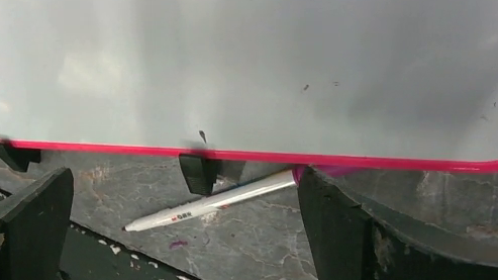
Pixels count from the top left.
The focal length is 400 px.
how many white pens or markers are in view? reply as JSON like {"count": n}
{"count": 1}
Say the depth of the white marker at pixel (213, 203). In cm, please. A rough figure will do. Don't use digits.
Twenty-four centimetres
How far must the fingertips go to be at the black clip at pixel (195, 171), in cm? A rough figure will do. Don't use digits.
Six centimetres
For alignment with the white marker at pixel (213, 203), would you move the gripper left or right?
Right
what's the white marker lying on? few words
a scuffed grey surface
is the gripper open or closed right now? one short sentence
The gripper is open.
